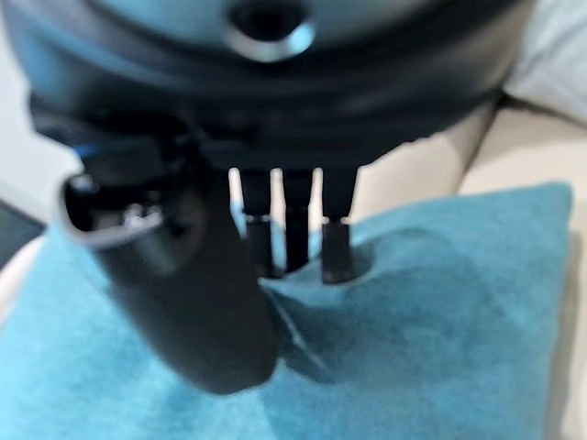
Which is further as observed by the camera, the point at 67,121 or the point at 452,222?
the point at 452,222

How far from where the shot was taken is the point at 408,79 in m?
0.046

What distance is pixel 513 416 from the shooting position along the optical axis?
3.70 inches

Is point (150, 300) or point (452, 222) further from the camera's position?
point (452, 222)

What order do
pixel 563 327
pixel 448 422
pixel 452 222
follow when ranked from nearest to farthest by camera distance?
pixel 448 422 < pixel 452 222 < pixel 563 327

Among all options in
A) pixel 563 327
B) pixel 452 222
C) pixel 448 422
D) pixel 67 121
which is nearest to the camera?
pixel 67 121

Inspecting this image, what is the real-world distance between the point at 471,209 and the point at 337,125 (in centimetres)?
10.2

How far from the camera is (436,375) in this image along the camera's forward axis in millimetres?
100

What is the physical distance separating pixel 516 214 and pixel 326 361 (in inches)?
4.08

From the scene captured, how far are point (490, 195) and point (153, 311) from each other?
0.474 ft

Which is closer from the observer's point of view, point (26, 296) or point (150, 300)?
point (150, 300)

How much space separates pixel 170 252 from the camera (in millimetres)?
60

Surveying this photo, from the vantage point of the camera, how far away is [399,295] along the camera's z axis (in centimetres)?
11.1

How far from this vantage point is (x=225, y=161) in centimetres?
6.3

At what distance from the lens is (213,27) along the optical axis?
41 mm

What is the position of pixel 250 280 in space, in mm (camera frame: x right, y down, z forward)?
(-12, 15, 80)

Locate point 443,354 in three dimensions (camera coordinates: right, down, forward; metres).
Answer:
(0.056, 0.046, 0.103)

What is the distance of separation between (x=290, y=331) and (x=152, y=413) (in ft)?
0.221

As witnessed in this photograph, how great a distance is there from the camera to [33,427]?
4.62 inches

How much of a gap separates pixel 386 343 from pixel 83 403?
0.131 m

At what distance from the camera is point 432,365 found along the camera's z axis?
10.1 cm

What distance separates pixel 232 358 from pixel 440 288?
0.277 ft

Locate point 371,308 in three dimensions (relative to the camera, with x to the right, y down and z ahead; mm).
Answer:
(31, 31, 110)
